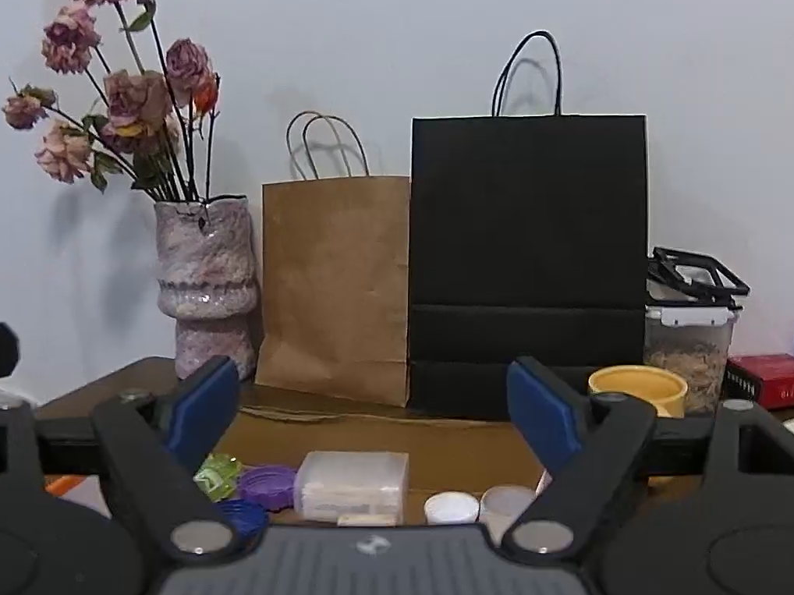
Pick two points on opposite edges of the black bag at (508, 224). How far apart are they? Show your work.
Actual span ≈ 25.0 cm
Edges: (409, 223), (646, 226)
Apparent span = √((646 − 409)² + (226 − 223)²) = 237 px
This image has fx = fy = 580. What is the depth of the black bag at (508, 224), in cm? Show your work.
Distance = focal length × actual span / apparent span = 580 × 25.0 / 237 = 61.2 cm
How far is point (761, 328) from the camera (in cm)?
61.6
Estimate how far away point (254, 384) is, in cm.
72.8
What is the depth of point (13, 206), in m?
0.945
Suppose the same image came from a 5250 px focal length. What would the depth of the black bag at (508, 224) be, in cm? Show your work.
Distance = focal length × actual span / apparent span = 5250 × 25.0 / 237 = 553.8 cm
